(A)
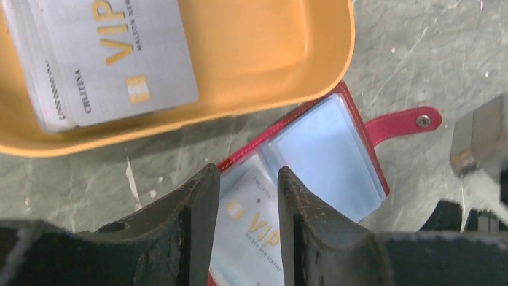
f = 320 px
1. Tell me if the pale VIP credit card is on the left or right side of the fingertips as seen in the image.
left
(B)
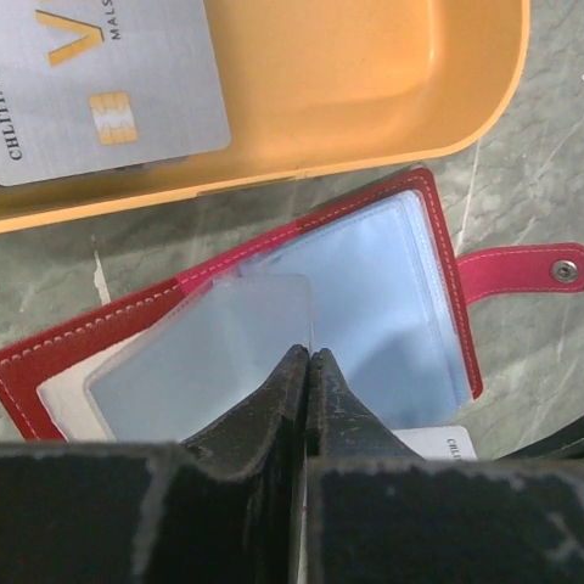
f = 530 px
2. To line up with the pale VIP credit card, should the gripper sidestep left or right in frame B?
left
